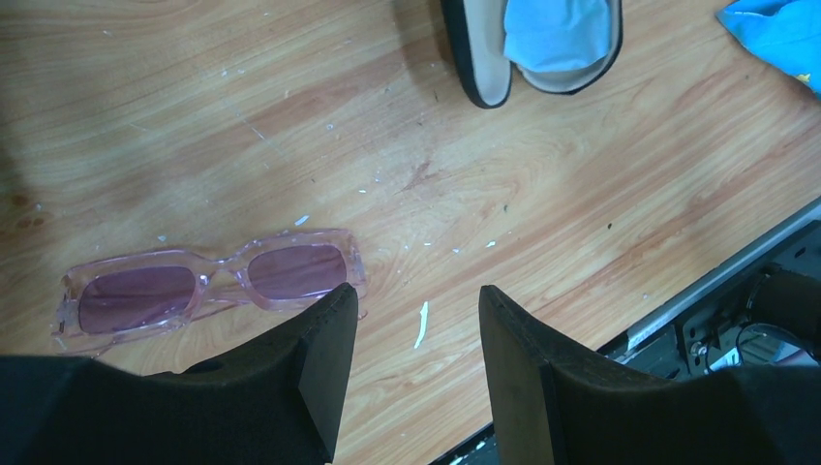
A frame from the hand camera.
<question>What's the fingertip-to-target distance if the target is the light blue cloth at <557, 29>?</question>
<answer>18.5 centimetres</answer>
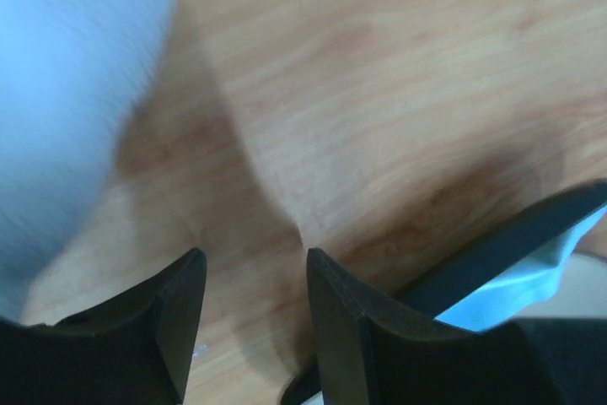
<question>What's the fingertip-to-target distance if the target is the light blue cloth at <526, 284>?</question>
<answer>12.3 centimetres</answer>
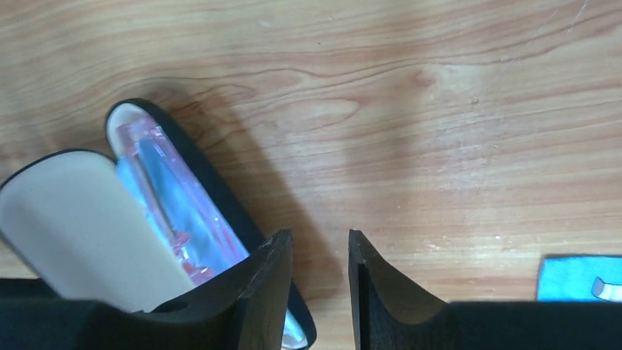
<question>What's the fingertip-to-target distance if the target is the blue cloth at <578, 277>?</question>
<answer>13.8 centimetres</answer>
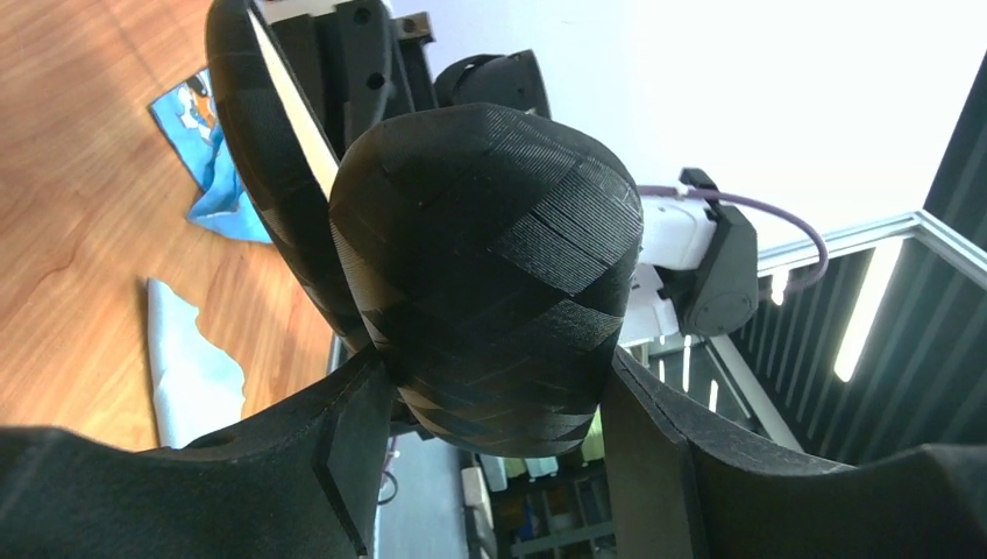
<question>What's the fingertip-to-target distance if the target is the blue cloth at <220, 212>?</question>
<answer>31.1 centimetres</answer>
